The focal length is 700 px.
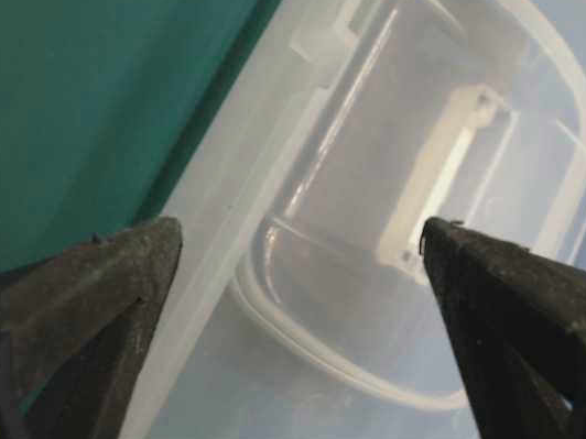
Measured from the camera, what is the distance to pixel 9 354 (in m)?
0.092

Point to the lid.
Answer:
(398, 116)

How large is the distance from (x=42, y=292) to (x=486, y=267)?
0.075m

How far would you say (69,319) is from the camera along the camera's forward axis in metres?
0.108

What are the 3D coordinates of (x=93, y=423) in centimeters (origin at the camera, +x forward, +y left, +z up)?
(12.5, 3.6, -3.6)

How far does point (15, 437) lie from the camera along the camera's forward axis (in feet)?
0.306

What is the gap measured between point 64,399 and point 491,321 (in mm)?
79

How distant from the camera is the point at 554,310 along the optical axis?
0.327 ft

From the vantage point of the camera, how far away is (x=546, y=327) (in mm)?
99

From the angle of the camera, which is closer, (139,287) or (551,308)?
(551,308)

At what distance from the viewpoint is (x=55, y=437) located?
0.124 meters

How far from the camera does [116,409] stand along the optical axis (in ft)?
0.429

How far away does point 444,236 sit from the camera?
0.150 meters

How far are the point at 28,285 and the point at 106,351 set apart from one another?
0.094 ft

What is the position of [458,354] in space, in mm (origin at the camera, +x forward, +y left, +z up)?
(143, -34, -28)

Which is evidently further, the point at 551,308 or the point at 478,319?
the point at 478,319
